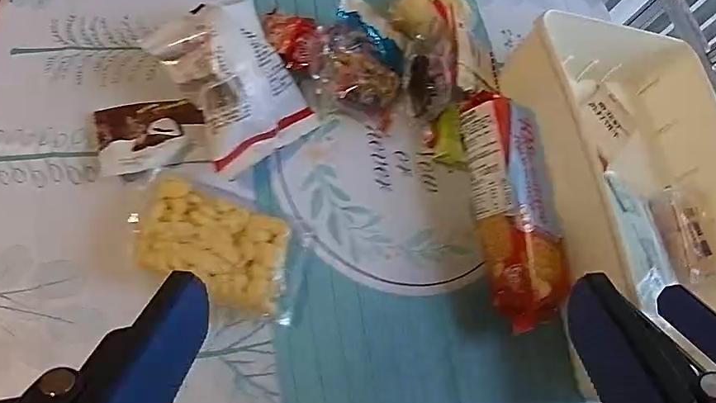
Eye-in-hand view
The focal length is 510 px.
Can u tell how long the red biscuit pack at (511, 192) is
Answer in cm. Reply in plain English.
17 centimeters, roughly.
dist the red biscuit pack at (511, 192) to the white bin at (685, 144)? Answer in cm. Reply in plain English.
~30 centimeters
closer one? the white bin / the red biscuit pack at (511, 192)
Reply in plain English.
The red biscuit pack sits closer.
